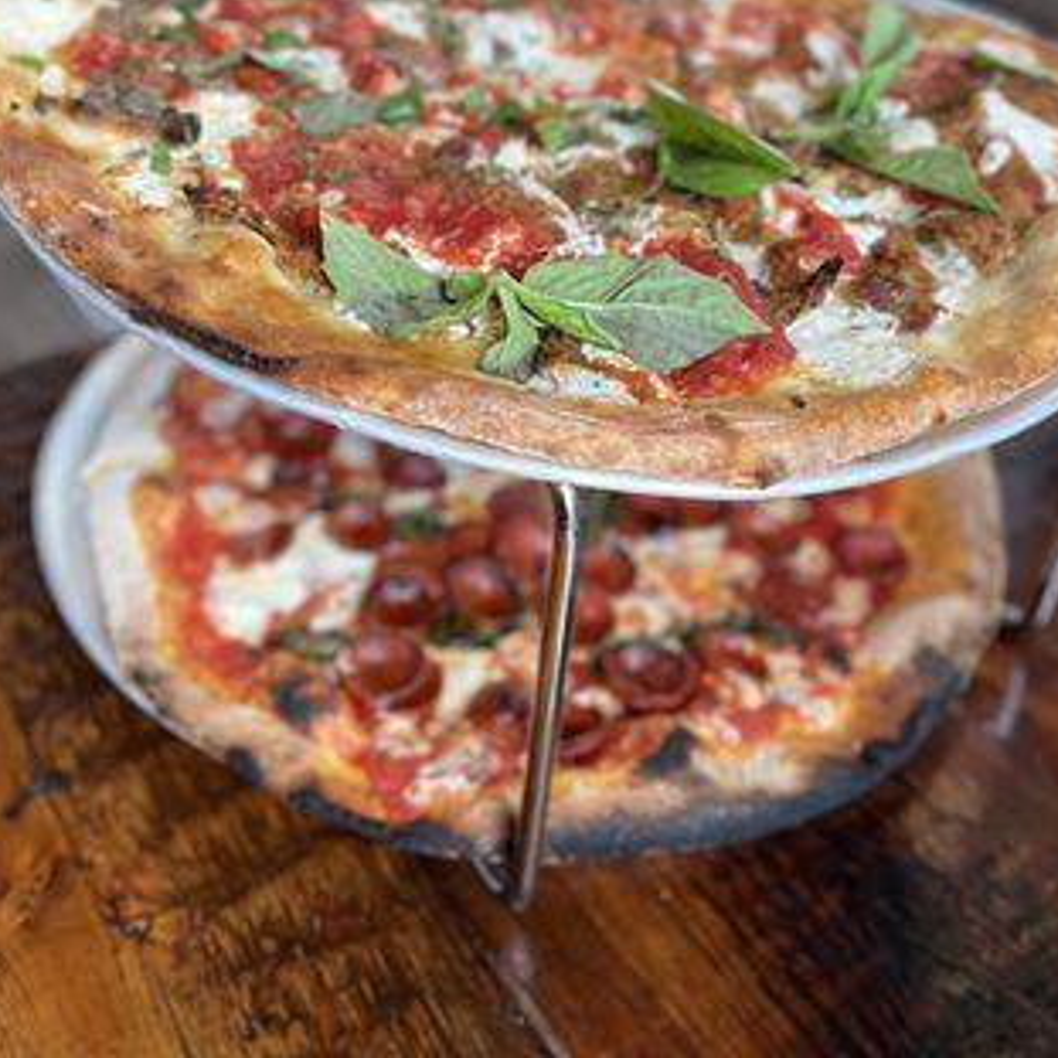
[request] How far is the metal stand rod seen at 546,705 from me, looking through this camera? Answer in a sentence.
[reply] That's 68.0 centimetres.
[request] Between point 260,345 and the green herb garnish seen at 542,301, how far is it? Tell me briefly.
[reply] Looks like 8.7 centimetres.
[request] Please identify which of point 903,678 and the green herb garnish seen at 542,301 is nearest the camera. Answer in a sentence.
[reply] The green herb garnish seen at 542,301 is closest.
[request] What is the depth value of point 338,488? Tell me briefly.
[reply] About 88.3 centimetres.
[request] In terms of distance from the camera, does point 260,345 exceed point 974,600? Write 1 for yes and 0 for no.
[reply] 0
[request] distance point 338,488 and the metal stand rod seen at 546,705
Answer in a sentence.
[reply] It's about 22.5 centimetres.
